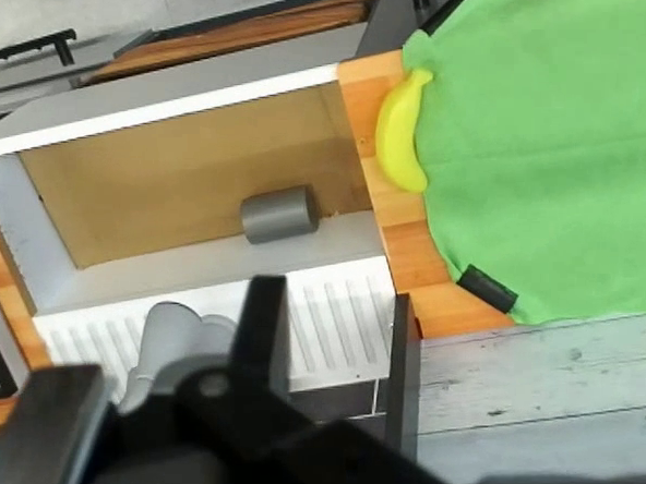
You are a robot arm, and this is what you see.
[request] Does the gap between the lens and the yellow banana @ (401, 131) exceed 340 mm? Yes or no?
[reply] yes
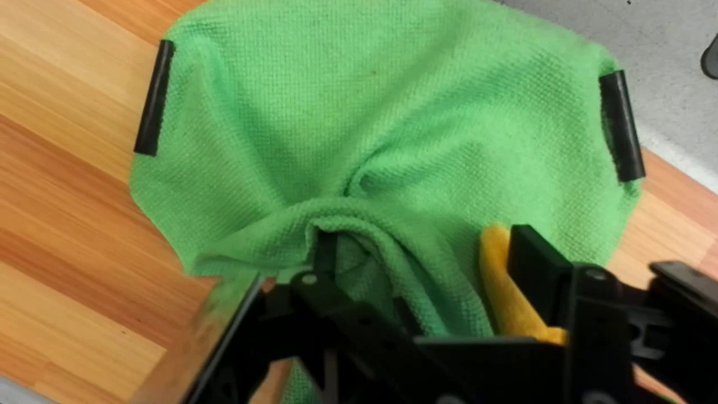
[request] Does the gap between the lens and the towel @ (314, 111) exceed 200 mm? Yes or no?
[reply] no
